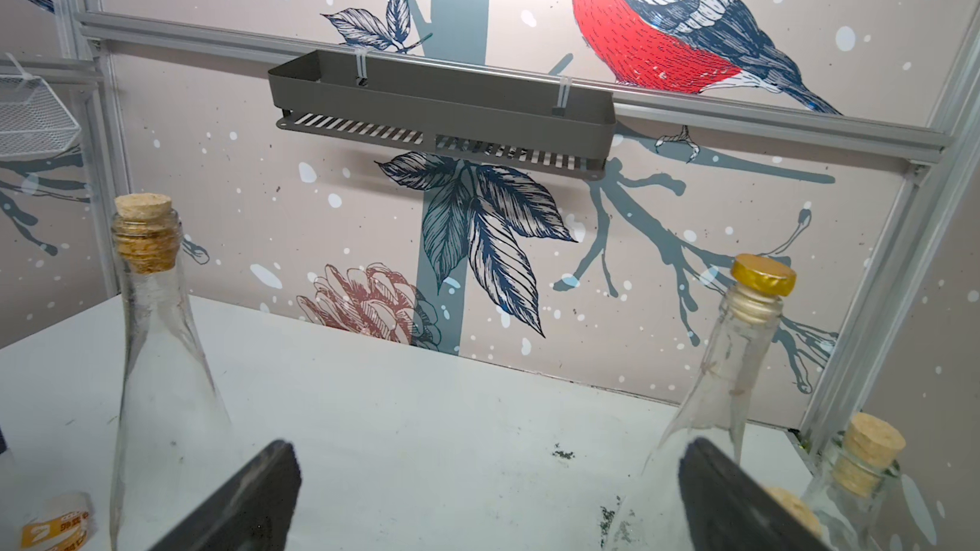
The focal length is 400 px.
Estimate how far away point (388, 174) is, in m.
0.649
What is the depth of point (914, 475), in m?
0.475
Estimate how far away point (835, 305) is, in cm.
58.0
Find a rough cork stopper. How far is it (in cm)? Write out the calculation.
Position in the image: (874, 441)
Opposite edges: (847, 489), (884, 422)
Span in the image = √((884 - 847)² + (489 - 422)²) = 77 px
Real span ≈ 3.9 cm
Distance from the camera = focal length · real span / span in the image = 400 · 3.9 / 77 = 20.3 cm
